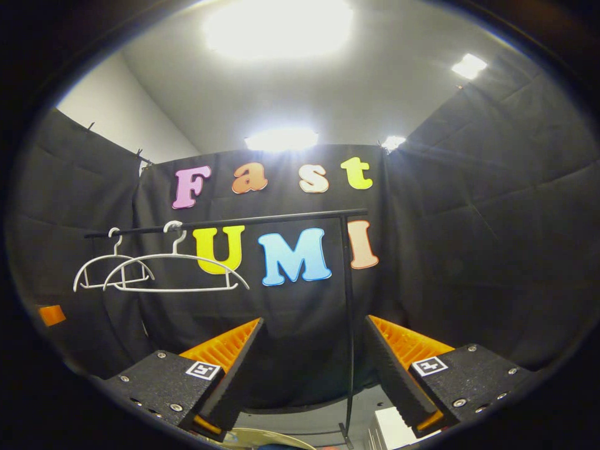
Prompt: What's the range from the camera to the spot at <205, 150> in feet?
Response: It's 10.7 ft away.

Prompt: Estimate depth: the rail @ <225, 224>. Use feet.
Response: Depth: 1.5 ft.

